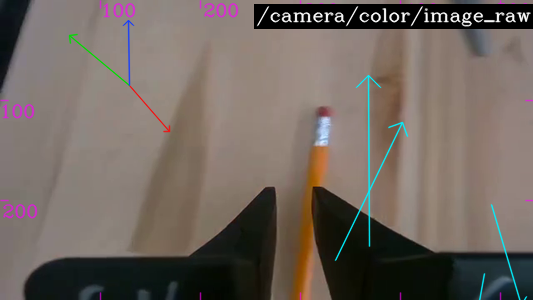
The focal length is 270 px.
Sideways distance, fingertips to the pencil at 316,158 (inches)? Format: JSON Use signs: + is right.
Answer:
{"right_in": 0.3}
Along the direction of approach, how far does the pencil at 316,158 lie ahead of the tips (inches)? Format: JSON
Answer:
{"result_in": 0.4}
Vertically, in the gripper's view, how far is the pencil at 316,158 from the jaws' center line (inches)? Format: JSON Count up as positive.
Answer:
{"up_in": 0.5}
